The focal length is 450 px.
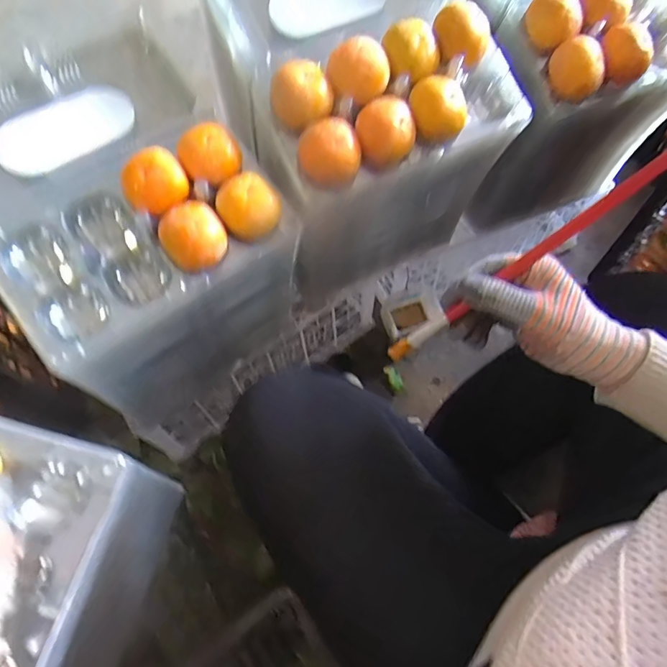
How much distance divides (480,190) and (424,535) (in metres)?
0.512

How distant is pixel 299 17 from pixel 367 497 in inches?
21.93

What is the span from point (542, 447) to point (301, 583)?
0.384m

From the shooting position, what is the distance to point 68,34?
59.12 inches

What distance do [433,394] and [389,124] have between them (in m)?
0.538

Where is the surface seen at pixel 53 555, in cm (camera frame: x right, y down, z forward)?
(-21.4, 16.9, 34.4)

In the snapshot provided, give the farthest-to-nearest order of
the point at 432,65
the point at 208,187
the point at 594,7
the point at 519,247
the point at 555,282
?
the point at 519,247 > the point at 594,7 > the point at 432,65 > the point at 208,187 > the point at 555,282

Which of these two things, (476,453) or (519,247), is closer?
(476,453)

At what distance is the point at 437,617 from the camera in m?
0.421

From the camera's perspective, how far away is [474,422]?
2.120 feet

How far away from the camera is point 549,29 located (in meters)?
0.525

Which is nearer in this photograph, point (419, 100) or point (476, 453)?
point (419, 100)

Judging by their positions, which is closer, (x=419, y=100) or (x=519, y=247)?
(x=419, y=100)

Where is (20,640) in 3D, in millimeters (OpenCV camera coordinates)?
(-212, 208, 306)

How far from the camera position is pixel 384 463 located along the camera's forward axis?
0.455 m

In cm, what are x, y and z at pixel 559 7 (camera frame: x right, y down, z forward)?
(24.5, -35.4, 49.0)

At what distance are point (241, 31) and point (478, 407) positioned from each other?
545mm

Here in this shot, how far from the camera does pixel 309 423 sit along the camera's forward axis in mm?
453

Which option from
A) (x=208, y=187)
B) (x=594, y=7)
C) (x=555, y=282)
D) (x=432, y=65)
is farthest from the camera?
(x=594, y=7)

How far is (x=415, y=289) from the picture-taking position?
2.692 feet

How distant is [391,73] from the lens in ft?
1.498

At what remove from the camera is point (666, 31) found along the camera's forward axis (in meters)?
0.529

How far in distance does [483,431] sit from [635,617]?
1.443 ft
